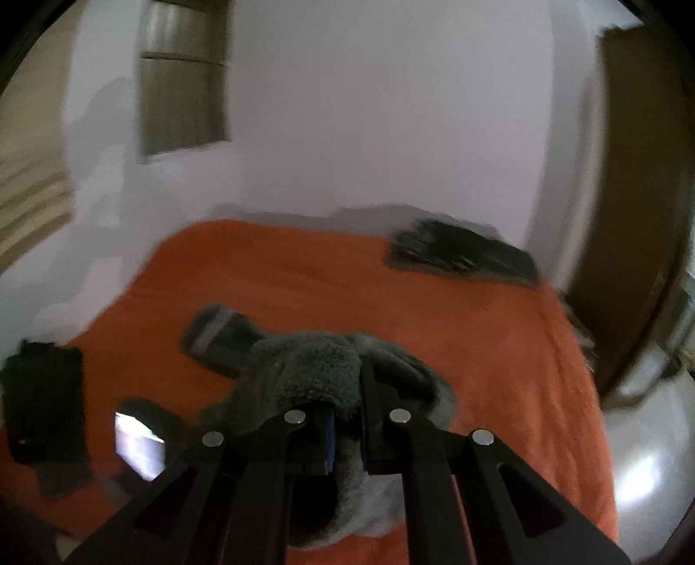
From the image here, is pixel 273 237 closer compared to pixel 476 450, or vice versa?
pixel 476 450

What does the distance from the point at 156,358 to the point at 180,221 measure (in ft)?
2.49

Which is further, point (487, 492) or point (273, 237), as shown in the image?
point (273, 237)

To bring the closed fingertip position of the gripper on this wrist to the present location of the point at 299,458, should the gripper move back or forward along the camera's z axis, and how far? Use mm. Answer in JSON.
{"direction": "back", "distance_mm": 56}

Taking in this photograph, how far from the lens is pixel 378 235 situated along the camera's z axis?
1267mm

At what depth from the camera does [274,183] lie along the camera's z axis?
1.23 m

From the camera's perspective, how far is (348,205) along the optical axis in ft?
4.02

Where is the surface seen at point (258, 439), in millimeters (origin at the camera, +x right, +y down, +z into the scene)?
(-28, 46, 74)

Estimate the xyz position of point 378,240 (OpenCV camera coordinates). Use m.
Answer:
(0.122, -0.214, 1.011)

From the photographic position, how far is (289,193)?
1246 mm

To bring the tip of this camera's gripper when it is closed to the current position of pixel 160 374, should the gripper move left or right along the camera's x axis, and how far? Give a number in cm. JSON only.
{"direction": "left", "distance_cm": 43.0}

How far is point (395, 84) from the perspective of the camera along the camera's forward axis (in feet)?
2.89

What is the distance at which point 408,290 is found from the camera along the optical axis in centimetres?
76.4

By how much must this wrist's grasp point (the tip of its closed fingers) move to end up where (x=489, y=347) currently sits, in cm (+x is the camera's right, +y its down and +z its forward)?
(35.1, 9.2, 45.4)

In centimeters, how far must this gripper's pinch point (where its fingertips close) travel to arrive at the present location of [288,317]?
55.3

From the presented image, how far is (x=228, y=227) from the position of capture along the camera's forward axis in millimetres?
1061

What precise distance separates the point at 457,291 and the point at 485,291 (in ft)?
0.33

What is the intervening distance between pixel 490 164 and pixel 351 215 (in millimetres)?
723

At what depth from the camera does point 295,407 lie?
95 mm

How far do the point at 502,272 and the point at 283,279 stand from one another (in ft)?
2.33

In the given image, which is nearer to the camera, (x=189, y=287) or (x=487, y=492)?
(x=487, y=492)

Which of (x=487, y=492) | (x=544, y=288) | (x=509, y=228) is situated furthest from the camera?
(x=509, y=228)

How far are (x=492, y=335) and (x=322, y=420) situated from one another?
2.150 feet

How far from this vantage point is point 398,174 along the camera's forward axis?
3.621 ft

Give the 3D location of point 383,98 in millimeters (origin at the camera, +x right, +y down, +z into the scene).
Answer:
(161, -860, 931)

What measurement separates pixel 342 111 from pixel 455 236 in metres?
0.75

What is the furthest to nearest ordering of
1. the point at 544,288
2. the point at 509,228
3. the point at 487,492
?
the point at 509,228
the point at 544,288
the point at 487,492
